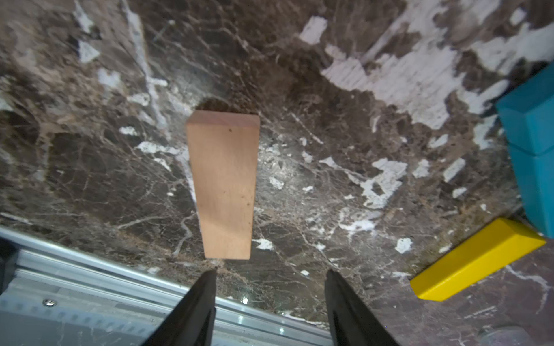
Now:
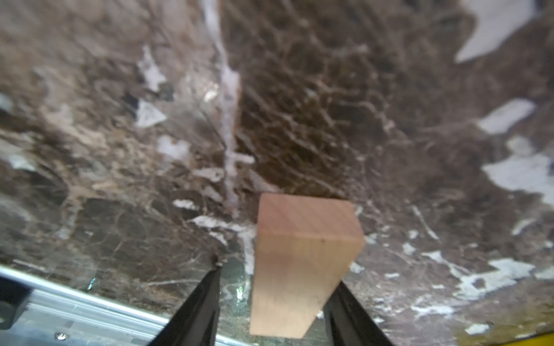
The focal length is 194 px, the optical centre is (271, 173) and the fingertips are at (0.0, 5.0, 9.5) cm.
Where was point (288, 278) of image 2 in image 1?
[216, 174]
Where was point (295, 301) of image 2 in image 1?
[230, 207]
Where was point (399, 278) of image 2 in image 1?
[314, 191]
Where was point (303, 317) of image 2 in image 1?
[242, 228]
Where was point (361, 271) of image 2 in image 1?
[282, 186]
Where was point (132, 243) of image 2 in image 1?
[96, 178]
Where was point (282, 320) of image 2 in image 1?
[227, 239]
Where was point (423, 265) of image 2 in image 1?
[325, 173]
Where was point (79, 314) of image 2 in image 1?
[64, 277]
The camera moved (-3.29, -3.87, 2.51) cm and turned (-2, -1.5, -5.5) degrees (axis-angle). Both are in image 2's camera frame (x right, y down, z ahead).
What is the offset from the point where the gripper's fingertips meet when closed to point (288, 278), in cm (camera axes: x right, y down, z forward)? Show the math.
Match in image 1: (216, 174)
Lens distortion: small
Corrected for the turn = (216, 174) rotated by (2, 1.5, 5.5) degrees = (222, 162)
Parallax in y = 162 - 278 = -116 px
Pixels from centre = 162 - 173 = -11 px
Depth = (focal length * move down - pixels from centre * move ahead) / parallax = (194 * (-3.87) - (-11) * 2.51) / (-116) = (-750.78 - (-27.61)) / (-116) = -723.17 / (-116) = 6.2 cm
Right of the camera ~ 0.6 cm
Down from the camera ~ 3.2 cm
Offset = (right, down, depth) - fingertips = (0.6, 3.2, 6.2) - (0.0, 5.0, 9.5) = (0.6, -1.8, -3.3) cm
Between the fingers? no
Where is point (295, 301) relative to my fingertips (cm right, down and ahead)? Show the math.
Match in image 1: (230, 207)
Lens distortion: small
Corrected for the turn = (230, 207) rotated by (2, 1.5, 5.5) degrees = (233, 196)
Parallax in y = 196 - 301 = -105 px
Pixels from centre = 196 - 173 = 23 px
Depth = (focal length * move down - pixels from centre * move ahead) / parallax = (194 * (-3.87) - 23 * 2.51) / (-105) = (-750.78 - 57.73) / (-105) = -808.51 / (-105) = 7.7 cm
Right of the camera ~ 1.0 cm
Down from the camera ~ 4.8 cm
Offset = (right, down, depth) - fingertips = (1.0, 4.8, 7.7) - (0.0, 5.0, 9.5) = (1.0, -0.2, -1.8) cm
Between the fingers? maybe
